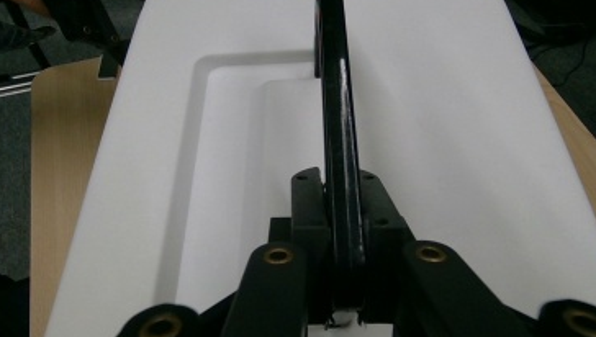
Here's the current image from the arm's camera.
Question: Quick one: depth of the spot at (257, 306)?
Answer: 5.6 cm

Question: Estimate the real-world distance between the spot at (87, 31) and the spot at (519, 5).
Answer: 161.4 cm

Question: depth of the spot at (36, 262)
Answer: 32.7 cm

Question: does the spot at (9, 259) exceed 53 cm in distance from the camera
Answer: Yes

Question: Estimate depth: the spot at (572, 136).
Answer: 39.2 cm

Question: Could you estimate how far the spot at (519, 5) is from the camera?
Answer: 138.4 cm

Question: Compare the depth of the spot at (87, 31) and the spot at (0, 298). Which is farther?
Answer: The spot at (0, 298)

